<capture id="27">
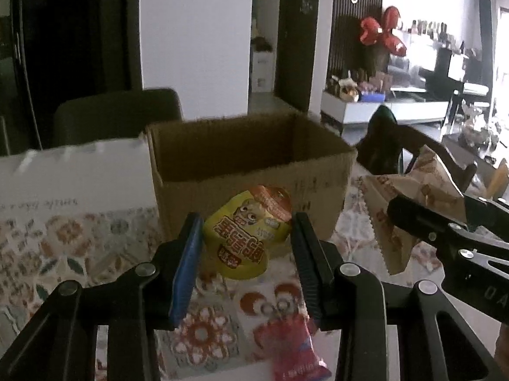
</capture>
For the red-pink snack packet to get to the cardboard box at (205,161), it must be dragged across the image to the left.
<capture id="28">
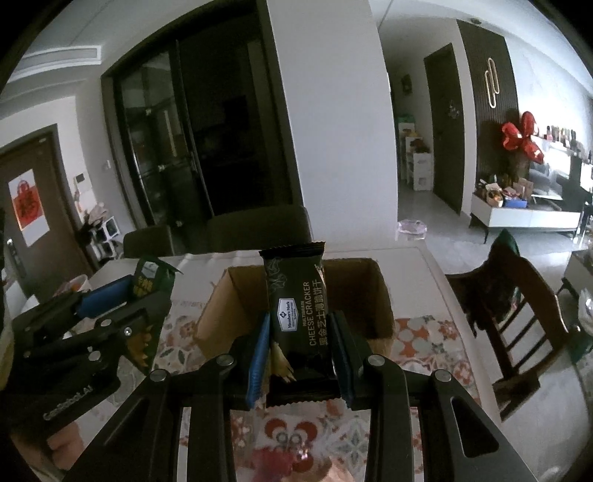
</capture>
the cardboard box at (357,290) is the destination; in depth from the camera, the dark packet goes farther
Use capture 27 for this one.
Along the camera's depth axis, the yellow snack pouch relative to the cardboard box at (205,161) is closer.
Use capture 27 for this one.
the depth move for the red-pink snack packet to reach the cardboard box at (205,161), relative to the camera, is farther
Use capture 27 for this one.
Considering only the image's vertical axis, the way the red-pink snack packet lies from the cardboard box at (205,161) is down.
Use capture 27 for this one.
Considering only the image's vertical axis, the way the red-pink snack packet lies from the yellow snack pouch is down.
